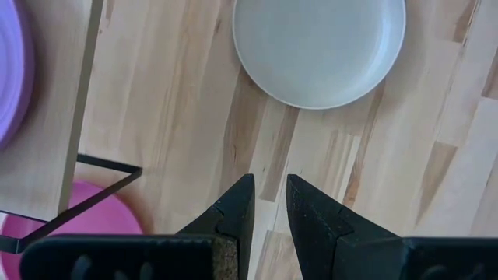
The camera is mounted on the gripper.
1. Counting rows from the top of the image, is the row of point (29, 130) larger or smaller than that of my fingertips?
Smaller
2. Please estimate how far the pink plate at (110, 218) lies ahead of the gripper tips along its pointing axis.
189 millimeters
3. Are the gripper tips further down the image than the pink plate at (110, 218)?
No
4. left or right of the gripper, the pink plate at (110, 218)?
Left
